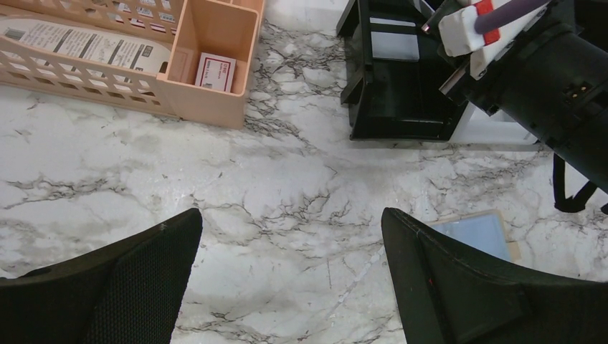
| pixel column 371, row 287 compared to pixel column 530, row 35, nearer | pixel column 530, row 35 |
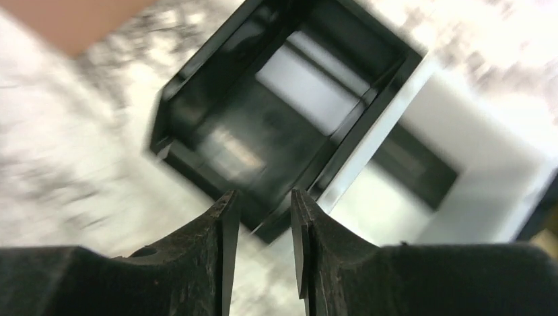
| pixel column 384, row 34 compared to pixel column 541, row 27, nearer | pixel column 384, row 34 |
